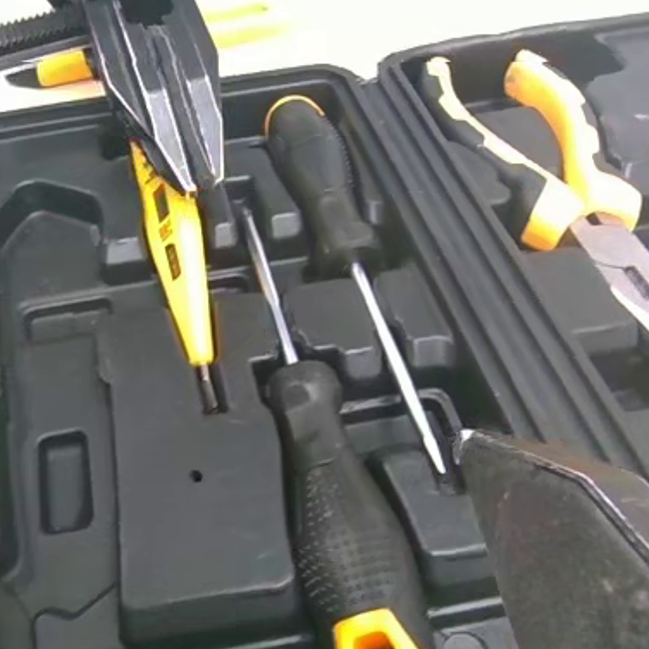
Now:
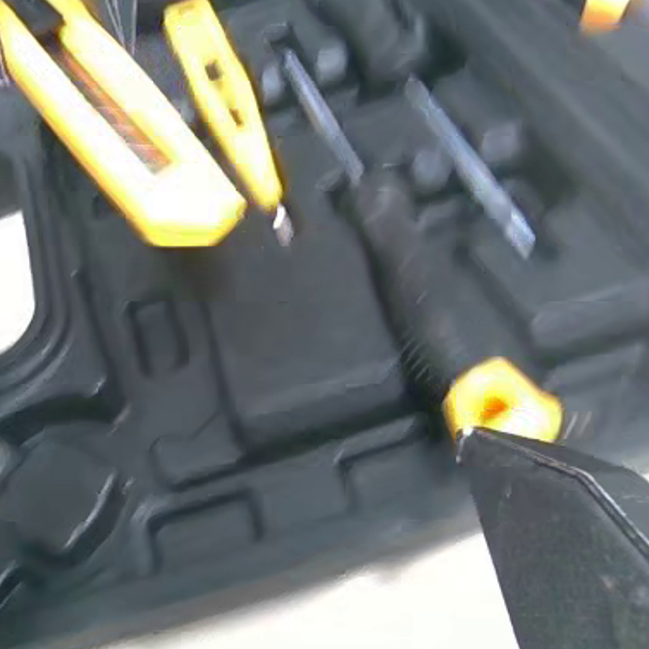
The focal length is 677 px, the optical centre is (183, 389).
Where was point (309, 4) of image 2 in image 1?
[272, 161]
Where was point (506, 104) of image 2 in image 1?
[439, 315]
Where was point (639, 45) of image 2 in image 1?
[567, 280]
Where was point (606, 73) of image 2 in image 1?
[534, 308]
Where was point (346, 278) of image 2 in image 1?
[258, 471]
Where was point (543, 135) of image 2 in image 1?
[468, 356]
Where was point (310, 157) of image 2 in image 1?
[246, 324]
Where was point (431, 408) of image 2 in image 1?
[318, 626]
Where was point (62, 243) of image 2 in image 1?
out of view
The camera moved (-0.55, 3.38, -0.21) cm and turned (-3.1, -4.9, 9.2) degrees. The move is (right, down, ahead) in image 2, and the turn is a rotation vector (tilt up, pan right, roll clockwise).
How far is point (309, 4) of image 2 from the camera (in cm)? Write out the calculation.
Match in image 1: (272, 161)
Lens distortion: small
With the camera's turn undone = (272, 161) rotated by (3.1, 4.9, -9.2) degrees = (292, 100)
Shift in y = 100 - 4 = 96 px
Pixels from centre = 100 - 389 = -289 px
Depth = (focal length · move down - pixels from centre · move ahead) / shift = (677 · 3.38 - (-289) · (-0.21)) / 96 = (2288.26 - 60.69) / 96 = 2227.57 / 96 = 23.2 cm
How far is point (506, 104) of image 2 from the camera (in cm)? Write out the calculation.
Match in image 1: (439, 315)
Lens distortion: small
With the camera's turn undone = (439, 315) rotated by (3.1, 4.9, -9.2) degrees = (491, 228)
Shift in y = 228 - 104 = 124 px
Pixels from centre = 228 - 389 = -161 px
Depth = (focal length · move down - pixels from centre · move ahead) / shift = (677 · 3.38 - (-161) · (-0.21)) / 124 = (2288.26 - 33.81) / 124 = 2254.45 / 124 = 18.2 cm
